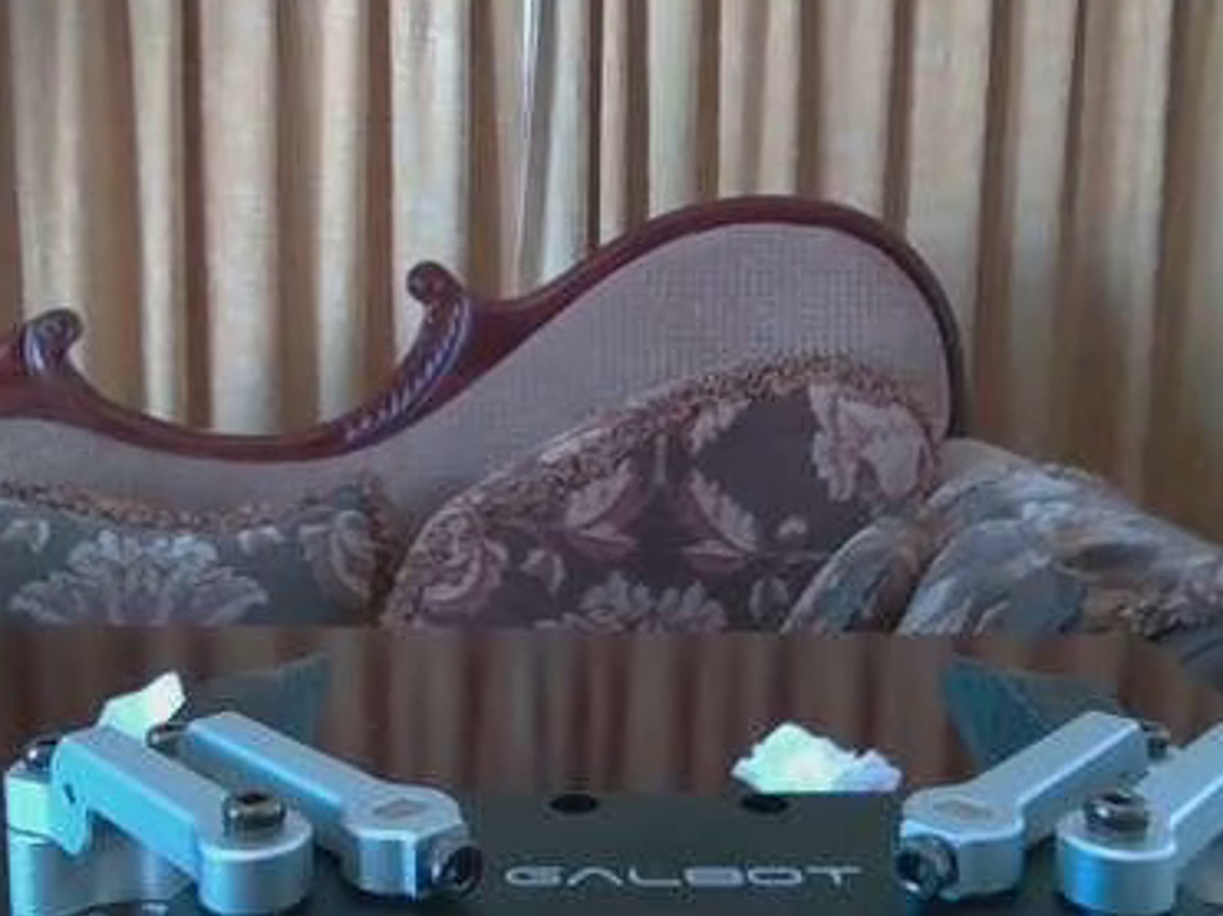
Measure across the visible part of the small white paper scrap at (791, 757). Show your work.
Physical span ≈ 6.3 cm
Edges: (740, 757), (885, 757)
Span in pixels = 885 - 740 = 145 px
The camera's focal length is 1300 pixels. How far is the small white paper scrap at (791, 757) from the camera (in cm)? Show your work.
Depth = focal length · physical span / span in pixels = 1300 · 6.3 / 145 = 56.5 cm
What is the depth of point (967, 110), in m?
2.49
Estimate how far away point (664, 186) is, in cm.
250.2
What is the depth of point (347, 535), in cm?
174.5
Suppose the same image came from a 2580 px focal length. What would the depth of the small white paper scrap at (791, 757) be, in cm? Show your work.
Depth = focal length · physical span / span in pixels = 2580 · 6.3 / 145 = 112.1 cm
